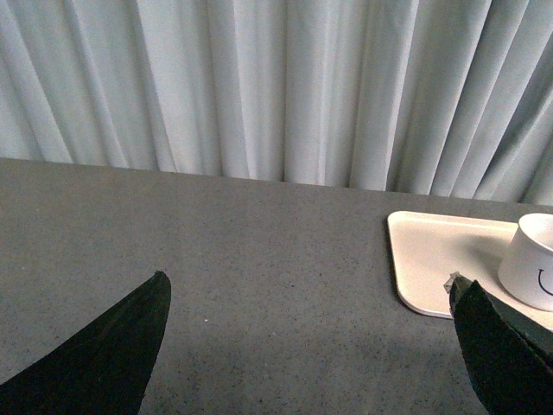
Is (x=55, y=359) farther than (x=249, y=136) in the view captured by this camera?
No

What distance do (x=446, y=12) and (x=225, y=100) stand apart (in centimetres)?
37.5

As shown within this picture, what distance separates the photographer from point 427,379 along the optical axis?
1.102 feet

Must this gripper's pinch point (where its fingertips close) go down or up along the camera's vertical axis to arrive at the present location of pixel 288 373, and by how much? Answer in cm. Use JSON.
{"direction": "down", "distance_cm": 13.7}

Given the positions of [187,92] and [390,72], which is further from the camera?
[187,92]

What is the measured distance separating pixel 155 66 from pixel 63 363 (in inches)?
24.16

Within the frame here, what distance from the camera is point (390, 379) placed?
335 mm

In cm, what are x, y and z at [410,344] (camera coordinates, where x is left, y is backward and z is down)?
(-14.5, -37.0, 14.2)

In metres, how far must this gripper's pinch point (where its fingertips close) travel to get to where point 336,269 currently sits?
0.39

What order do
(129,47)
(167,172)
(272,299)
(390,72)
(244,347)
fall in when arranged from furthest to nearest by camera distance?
1. (167,172)
2. (129,47)
3. (390,72)
4. (272,299)
5. (244,347)

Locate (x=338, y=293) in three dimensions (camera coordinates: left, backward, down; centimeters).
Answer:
(-7.8, -43.4, 10.2)

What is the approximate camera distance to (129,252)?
50.1cm

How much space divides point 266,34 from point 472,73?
33.4cm

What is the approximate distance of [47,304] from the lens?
16.15 inches

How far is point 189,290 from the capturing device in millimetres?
436

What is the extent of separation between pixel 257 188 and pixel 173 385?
42.0 centimetres

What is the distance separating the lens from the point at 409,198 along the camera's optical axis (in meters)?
0.66

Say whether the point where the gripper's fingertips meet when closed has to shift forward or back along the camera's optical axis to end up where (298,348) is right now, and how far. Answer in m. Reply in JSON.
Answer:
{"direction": "forward", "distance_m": 0.263}

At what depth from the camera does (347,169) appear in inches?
27.43

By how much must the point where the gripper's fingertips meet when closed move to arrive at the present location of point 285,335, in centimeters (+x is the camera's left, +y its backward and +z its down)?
(-0.1, -27.7, 11.3)

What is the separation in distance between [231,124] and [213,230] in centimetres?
21.5

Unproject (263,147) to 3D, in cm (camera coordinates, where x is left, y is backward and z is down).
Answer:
(2.5, -69.5, -13.1)

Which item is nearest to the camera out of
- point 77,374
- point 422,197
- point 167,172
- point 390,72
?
point 77,374

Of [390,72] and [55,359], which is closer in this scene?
[55,359]

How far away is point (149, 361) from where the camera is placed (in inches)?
3.47

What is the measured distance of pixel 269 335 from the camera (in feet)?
1.24

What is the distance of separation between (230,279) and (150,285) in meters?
0.37
